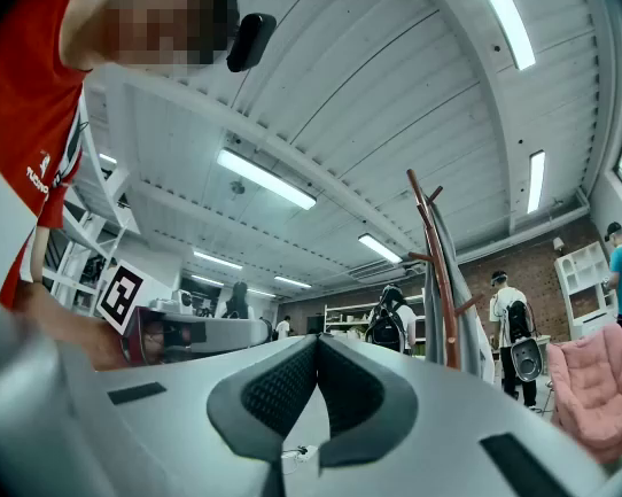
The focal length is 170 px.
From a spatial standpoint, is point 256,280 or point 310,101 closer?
point 310,101

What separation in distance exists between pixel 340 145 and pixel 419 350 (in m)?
3.62

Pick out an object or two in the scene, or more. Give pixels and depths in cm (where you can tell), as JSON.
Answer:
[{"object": "stand", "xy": [432, 251], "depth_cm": 44.8}, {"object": "pink chair", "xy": [603, 391]}, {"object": "garment", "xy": [458, 318], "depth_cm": 35.4}]

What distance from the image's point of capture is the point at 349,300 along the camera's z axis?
14.176 feet

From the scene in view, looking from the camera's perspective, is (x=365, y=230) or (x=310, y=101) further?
(x=365, y=230)

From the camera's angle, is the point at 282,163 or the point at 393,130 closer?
the point at 393,130

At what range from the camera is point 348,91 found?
113.2 cm

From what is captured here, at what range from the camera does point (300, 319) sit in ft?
15.25

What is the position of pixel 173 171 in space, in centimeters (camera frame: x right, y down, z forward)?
(-199.9, -109.3, 203.3)

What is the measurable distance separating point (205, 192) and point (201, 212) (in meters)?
0.53

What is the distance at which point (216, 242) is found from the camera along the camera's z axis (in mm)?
3715

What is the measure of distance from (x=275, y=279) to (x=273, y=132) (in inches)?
146.35

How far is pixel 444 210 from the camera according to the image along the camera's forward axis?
2196mm

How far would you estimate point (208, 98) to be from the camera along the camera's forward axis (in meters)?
1.20

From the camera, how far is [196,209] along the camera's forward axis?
105.83 inches

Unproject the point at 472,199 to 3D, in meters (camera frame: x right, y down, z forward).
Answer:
(2.316, -0.704, 1.870)

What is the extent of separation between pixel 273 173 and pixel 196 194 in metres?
1.65

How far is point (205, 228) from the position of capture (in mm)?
3242
